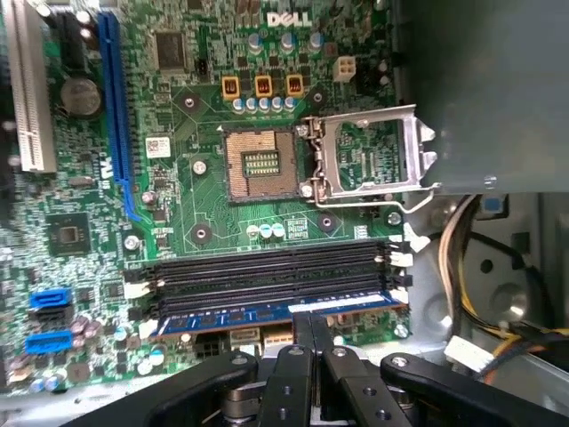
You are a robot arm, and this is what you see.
The camera is separated from the spot at (x=278, y=361) by 105 mm.
Between the spot at (x=154, y=318) and the spot at (x=113, y=414), the greater distance from the camera belongs to the spot at (x=154, y=318).
The picture puts the spot at (x=68, y=349) at a depth of 196 mm.
The spot at (x=117, y=204) appears at a camera distance of 197 mm.
The z-distance from the camera to the spot at (x=391, y=39) is 216 mm.
